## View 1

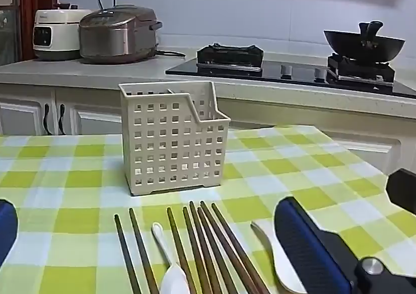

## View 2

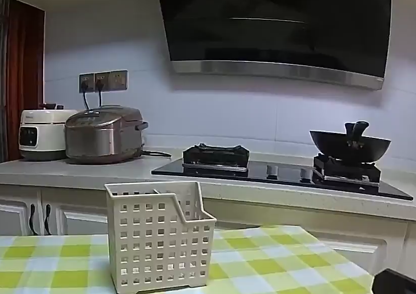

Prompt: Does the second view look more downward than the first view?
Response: no

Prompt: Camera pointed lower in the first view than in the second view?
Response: yes

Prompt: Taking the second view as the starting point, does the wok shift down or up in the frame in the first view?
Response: up

